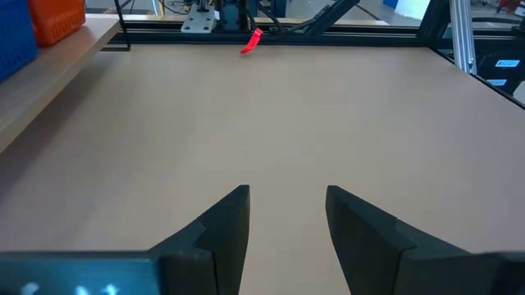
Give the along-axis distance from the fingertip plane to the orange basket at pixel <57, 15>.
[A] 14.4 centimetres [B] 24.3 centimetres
[B] 24.3 centimetres
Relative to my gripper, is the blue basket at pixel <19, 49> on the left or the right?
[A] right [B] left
[B] left
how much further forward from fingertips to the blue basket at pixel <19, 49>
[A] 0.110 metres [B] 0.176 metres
[B] 0.176 metres
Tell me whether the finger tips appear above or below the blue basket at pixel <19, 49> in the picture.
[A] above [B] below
[B] below
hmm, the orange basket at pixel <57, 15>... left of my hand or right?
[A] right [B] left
[B] left
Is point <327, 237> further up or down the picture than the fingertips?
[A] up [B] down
[B] down
